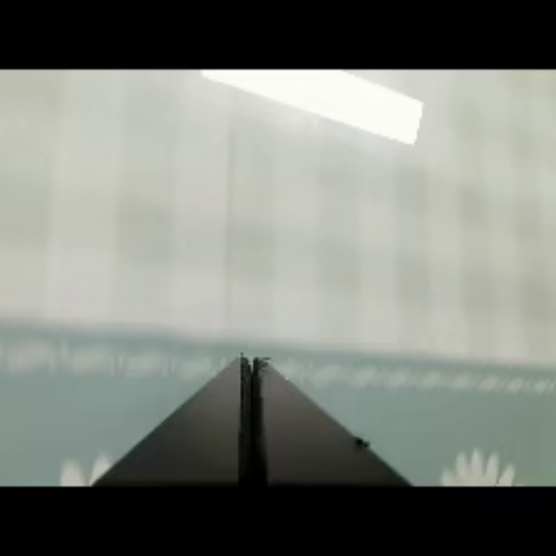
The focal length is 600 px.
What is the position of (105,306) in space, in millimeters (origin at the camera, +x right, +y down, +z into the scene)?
(-93, 11, 361)

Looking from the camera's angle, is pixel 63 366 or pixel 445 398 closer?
pixel 63 366

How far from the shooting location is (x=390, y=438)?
450 mm

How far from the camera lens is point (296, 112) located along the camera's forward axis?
45.6 centimetres

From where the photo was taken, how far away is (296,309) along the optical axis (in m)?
0.429

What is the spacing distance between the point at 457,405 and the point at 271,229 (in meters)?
0.216

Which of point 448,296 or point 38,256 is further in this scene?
point 448,296

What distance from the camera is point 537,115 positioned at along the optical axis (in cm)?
60.6

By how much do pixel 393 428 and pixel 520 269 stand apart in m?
0.217

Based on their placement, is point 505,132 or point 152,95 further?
point 505,132

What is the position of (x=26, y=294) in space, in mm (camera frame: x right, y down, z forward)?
(-133, 4, 340)

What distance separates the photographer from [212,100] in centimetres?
42.1

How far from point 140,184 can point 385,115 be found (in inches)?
9.13

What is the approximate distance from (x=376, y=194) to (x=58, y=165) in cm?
25.0

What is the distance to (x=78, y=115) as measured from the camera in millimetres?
372

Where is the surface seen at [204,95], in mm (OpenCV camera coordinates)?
(-38, -135, 418)

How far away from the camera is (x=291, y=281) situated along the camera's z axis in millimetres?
431

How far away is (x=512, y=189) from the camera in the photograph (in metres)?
0.571

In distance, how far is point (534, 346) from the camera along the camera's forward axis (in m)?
0.549

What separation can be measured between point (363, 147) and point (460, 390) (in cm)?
21.6

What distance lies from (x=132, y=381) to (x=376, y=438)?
191mm
